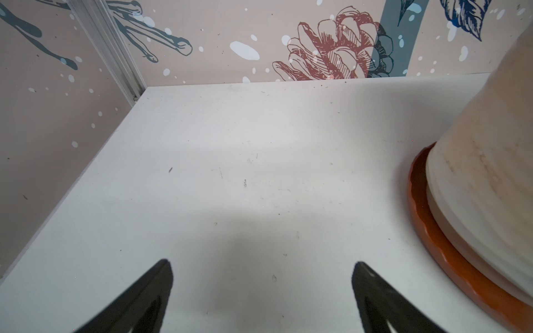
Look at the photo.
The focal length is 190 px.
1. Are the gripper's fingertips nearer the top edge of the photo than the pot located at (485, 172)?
no
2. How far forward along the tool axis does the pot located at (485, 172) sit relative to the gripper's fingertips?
about 6.4 cm
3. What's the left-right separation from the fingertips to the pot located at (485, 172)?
17.3 cm right
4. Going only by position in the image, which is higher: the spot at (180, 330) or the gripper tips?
the gripper tips
